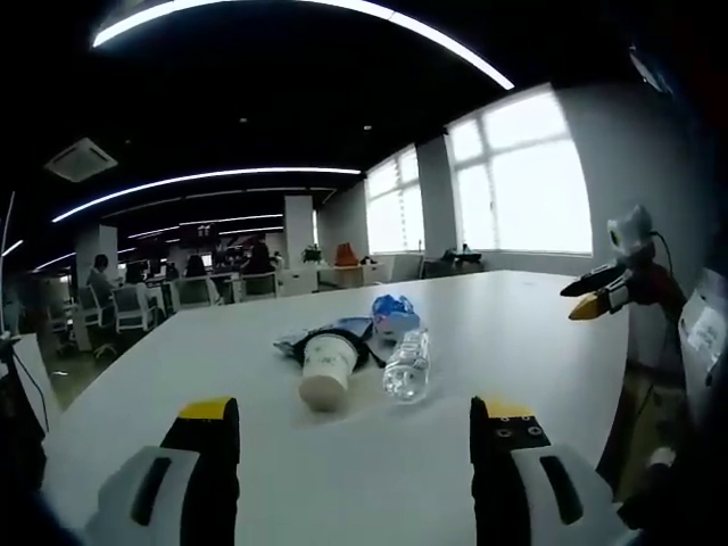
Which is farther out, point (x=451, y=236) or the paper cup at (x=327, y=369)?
point (x=451, y=236)

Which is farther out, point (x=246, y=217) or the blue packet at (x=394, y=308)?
point (x=246, y=217)

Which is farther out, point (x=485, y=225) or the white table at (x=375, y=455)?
point (x=485, y=225)

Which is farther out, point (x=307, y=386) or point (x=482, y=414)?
point (x=307, y=386)

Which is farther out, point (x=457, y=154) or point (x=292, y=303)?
point (x=457, y=154)

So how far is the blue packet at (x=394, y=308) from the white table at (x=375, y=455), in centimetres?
31.5

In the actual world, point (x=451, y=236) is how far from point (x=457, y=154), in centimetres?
113.2

